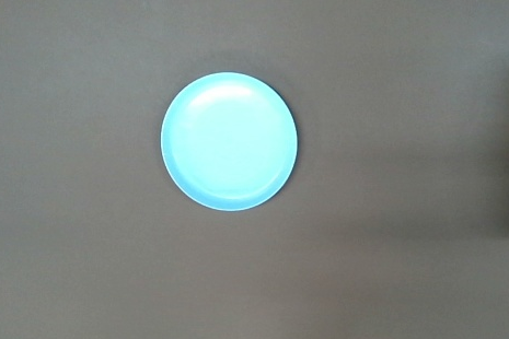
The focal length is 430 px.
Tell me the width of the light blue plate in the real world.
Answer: 18 cm
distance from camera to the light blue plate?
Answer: 58 cm
